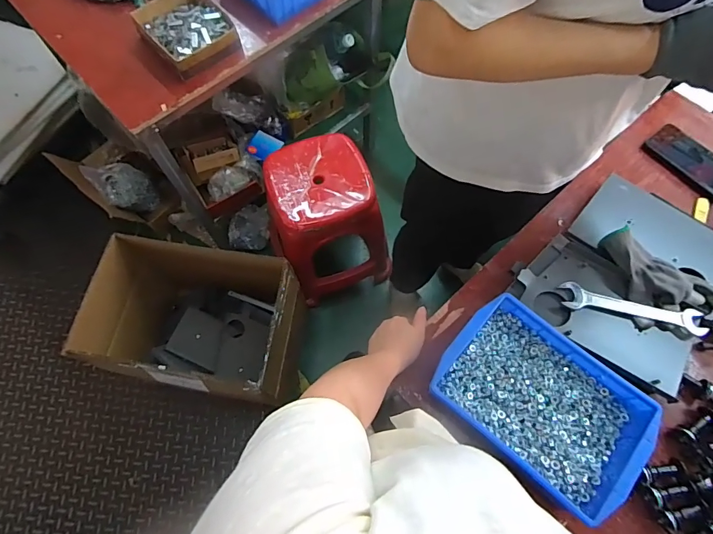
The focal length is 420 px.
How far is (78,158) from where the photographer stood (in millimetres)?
1646

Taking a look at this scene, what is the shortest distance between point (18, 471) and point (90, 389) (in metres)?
0.278

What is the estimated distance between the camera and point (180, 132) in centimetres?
133.7

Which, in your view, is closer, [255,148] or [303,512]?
[303,512]

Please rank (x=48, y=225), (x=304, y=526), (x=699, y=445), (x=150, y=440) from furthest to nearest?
(x=48, y=225), (x=150, y=440), (x=699, y=445), (x=304, y=526)

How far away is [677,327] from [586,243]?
0.169m

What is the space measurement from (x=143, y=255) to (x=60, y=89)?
0.760 meters

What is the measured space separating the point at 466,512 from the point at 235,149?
3.980 ft

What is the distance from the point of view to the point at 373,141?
164.4cm

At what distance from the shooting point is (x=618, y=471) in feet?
1.679

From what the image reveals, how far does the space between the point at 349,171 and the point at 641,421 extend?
0.852 meters

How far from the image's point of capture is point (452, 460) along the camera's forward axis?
27.3 cm

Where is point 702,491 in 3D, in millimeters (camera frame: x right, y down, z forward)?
(445, 289, 534)

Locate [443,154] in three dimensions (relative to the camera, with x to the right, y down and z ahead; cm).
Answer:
(14.3, -18.6, 68.3)

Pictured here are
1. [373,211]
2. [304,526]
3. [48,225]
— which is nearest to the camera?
[304,526]

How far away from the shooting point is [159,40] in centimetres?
93.9

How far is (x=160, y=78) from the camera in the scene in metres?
0.950

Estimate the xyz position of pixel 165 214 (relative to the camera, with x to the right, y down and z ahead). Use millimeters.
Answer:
(-712, -197, 1551)

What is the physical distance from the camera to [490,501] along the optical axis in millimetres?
254

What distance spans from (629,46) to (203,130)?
47.87 inches

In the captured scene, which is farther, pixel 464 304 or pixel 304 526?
pixel 464 304

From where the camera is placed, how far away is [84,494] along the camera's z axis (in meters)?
0.331
